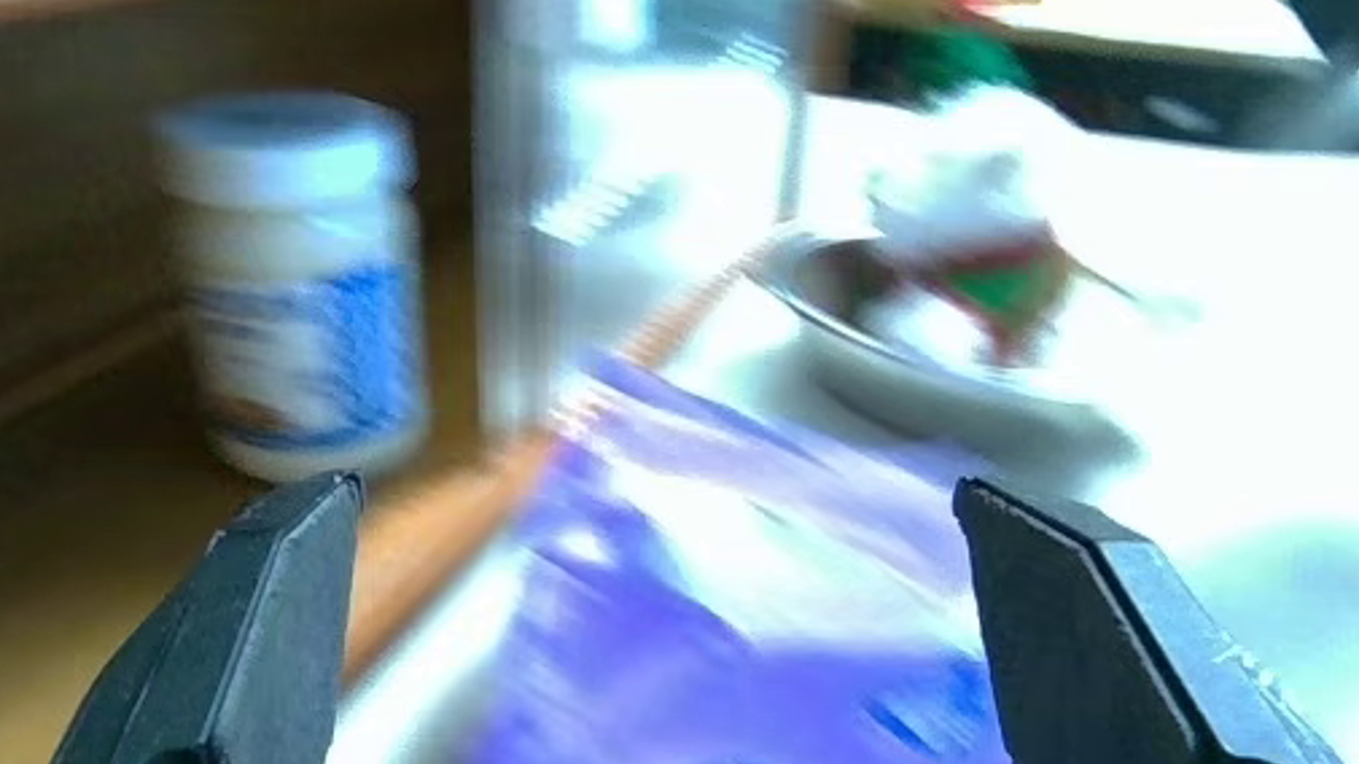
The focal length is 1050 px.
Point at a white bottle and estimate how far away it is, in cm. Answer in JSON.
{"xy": [297, 243], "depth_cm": 26.3}
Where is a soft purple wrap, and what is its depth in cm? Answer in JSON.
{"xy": [738, 673], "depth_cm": 19.8}
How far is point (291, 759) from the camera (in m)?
0.08
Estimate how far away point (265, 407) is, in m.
0.28
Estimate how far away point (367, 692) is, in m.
0.23
